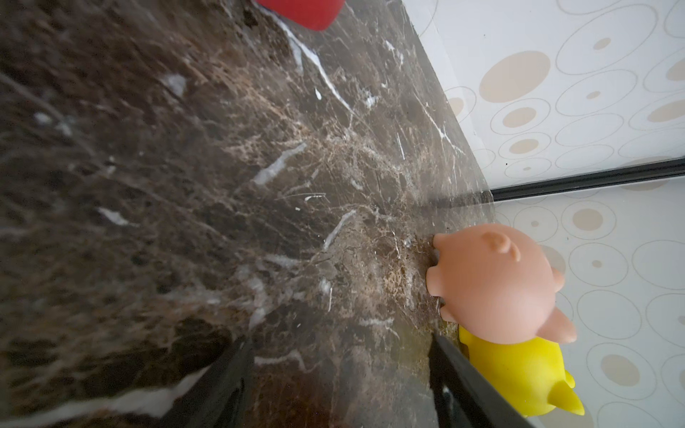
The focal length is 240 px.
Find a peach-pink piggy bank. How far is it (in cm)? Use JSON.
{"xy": [493, 277], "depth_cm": 21.3}
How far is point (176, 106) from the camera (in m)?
0.089
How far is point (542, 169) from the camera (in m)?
0.663
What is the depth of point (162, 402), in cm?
7.6
